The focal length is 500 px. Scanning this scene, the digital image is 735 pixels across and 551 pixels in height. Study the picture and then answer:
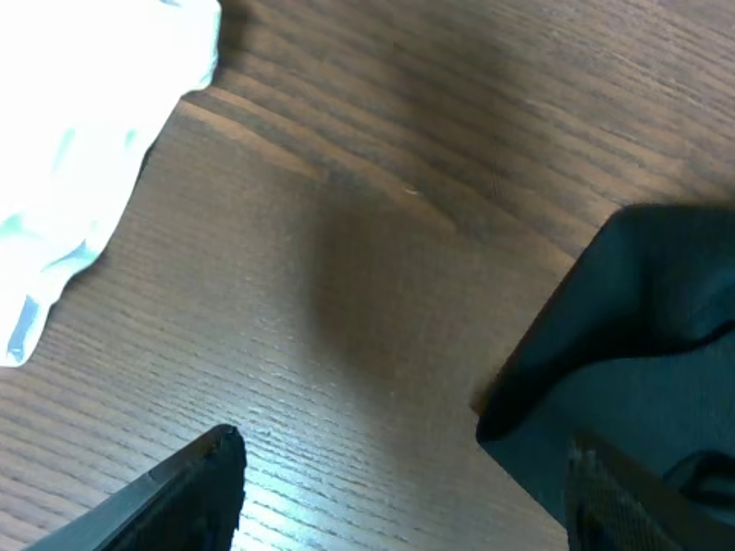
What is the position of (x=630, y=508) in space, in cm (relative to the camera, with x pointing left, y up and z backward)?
(-3.7, -3.3, -6.7)

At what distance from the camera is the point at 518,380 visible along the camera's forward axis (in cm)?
20.7

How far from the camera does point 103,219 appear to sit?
20.2 centimetres

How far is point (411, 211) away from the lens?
21.2 cm

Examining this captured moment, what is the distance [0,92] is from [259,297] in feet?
0.378

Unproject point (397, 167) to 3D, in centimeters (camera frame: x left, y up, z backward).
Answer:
(-1.3, 4.6, -21.4)

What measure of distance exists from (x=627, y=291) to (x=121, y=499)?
20.8 centimetres

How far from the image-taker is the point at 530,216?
21.5cm

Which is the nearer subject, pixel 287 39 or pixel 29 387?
pixel 29 387

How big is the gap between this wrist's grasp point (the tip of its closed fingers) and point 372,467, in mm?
114

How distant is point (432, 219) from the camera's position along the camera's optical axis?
21.3cm

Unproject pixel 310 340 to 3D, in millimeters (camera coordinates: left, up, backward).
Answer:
(23, -26, -205)

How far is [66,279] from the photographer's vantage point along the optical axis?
0.608 feet

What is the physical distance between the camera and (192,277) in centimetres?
20.5

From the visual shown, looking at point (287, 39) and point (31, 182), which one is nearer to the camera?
point (31, 182)

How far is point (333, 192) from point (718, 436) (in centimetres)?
19.8

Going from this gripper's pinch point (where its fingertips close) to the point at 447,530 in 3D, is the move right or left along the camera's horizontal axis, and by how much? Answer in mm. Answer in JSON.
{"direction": "right", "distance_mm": 28}

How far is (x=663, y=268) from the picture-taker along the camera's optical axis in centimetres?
21.3

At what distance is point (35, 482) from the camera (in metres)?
0.194

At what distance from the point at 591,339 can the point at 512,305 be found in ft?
0.125

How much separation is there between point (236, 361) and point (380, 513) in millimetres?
84

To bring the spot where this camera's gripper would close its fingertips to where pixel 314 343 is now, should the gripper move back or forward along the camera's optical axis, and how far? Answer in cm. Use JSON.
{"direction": "forward", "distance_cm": 10.9}

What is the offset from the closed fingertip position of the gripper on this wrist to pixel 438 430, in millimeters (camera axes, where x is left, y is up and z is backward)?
(-24, -30, -108)

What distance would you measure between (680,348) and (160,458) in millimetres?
222
